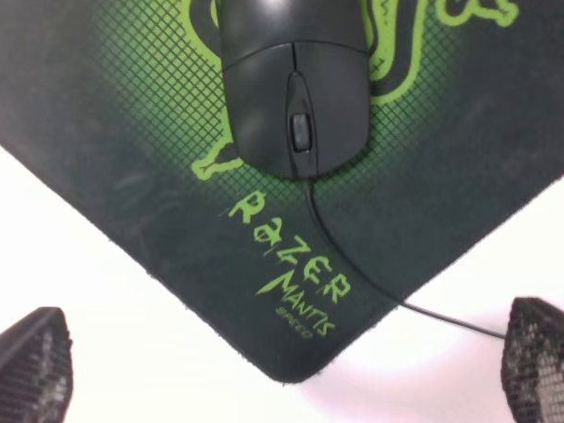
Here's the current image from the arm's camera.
The fingertips would draw even with the mouse after a forward move of 4.7 in.
The off-center distance of the mouse from the gripper centerline is 0.3 in right.
In the tool frame, the up-or-down offset from the tool line to the mouse is 1.7 in up.
